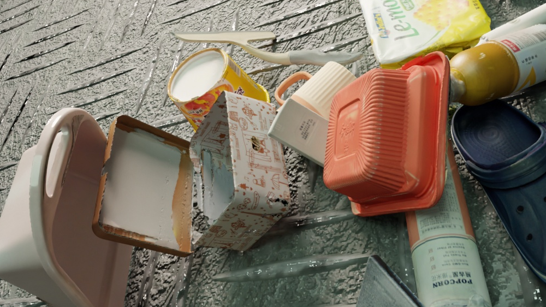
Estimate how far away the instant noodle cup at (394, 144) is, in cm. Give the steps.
Endpoints: (386, 69), (386, 214)
True size ≈ 16.0 cm
Size in the image = 214 - 69 = 145 px
Focal length ≈ 500 px
Depth = focal length * true size / size in the image = 500 * 16.0 / 145 = 55.2 cm
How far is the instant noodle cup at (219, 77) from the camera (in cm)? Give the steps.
Endpoints: (167, 84), (269, 102)
True size ≈ 16.5 cm
Size in the image = sqrt((269 - 167)^2 + (102 - 84)^2) = 104 px
Depth = focal length * true size / size in the image = 500 * 16.5 / 104 = 79.3 cm
